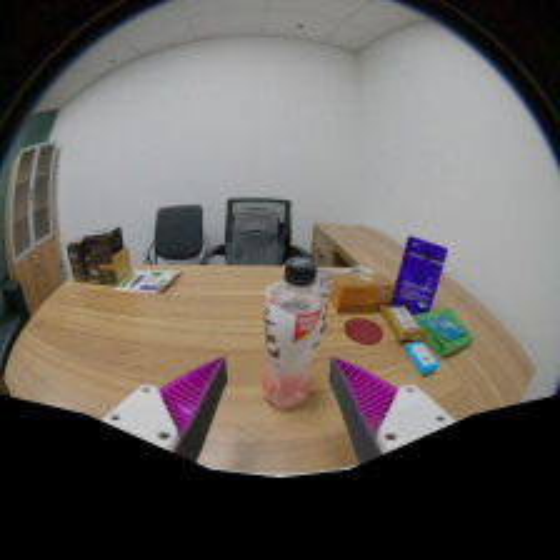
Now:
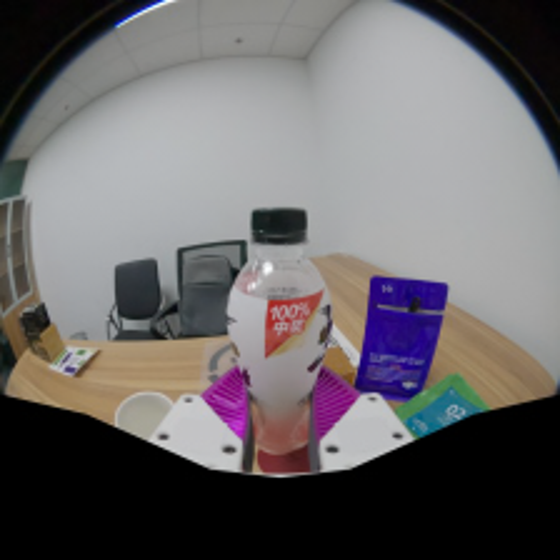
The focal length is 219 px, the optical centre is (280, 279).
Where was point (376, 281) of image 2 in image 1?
[409, 238]
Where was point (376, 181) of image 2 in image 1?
[406, 174]
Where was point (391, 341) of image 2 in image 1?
[414, 274]
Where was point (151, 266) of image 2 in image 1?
[196, 212]
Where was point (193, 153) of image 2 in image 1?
[247, 118]
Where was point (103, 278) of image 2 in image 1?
[139, 220]
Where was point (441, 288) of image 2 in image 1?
[443, 250]
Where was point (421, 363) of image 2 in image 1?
[430, 292]
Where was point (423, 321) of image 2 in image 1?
[432, 266]
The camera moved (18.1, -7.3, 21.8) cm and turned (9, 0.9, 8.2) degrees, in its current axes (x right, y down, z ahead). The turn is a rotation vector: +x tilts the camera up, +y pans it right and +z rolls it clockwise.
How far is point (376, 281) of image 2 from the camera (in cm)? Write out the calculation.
Match in image 1: (409, 238)
Lens distortion: too large to triangulate
Depth by eye ≈ 28.2 cm
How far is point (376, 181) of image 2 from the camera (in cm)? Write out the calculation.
Match in image 1: (406, 174)
Lens distortion: too large to triangulate
Depth by eye ≈ 91.9 cm
